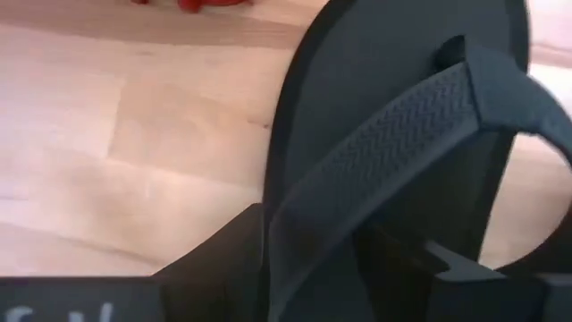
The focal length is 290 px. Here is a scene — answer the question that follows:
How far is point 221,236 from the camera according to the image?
2.97 inches

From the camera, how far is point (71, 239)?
159 millimetres

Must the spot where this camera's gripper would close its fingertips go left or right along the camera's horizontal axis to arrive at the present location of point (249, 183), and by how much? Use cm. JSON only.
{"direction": "left", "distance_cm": 2.9}

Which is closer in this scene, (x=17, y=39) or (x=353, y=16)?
(x=353, y=16)

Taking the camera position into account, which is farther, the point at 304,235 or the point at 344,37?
the point at 344,37

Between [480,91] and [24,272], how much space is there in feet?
0.748

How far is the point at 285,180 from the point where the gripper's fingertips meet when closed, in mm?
36

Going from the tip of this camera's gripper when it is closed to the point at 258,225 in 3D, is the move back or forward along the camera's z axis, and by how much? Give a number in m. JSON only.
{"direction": "back", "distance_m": 0.022}

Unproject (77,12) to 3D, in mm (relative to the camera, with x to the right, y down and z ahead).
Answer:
(-125, -91, 173)

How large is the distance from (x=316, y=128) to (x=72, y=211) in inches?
5.61

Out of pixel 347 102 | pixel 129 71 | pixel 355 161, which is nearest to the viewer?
pixel 355 161

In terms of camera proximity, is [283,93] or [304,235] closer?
[304,235]

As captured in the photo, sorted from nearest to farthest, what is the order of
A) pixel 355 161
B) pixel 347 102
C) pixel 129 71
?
pixel 355 161
pixel 347 102
pixel 129 71

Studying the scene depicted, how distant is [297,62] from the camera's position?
0.482 ft

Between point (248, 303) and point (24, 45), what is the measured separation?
206 millimetres

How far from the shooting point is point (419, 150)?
0.082 m

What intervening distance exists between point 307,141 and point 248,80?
0.171ft

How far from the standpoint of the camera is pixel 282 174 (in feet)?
0.466

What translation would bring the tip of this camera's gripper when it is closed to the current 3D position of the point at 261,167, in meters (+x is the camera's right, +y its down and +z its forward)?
(-0.023, -0.016, 0.048)

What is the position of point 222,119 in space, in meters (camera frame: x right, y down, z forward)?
(-0.034, -0.024, 0.162)

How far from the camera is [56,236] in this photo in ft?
0.523

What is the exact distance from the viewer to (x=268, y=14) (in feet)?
0.544

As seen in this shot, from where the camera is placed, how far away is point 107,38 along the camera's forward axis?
171mm

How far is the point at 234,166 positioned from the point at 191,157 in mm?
25

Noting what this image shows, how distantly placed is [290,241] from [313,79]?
0.083m

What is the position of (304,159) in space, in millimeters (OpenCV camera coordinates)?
(10, -2, 142)

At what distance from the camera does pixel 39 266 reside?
15.8cm
